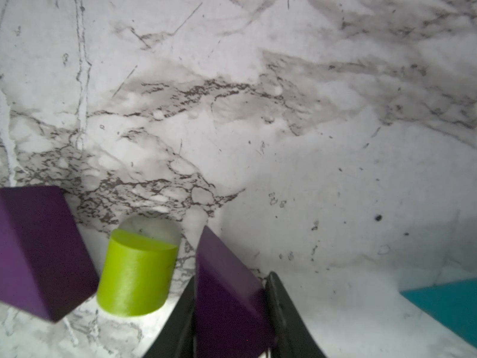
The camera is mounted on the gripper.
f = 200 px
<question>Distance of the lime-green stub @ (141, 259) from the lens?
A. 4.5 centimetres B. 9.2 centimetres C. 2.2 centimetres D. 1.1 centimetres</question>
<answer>B</answer>
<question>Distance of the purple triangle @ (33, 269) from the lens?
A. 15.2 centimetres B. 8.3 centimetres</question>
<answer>B</answer>
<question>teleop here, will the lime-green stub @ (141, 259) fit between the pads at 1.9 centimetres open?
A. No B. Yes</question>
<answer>A</answer>
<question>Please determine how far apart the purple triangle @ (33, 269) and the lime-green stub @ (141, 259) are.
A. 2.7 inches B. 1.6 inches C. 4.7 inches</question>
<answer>B</answer>
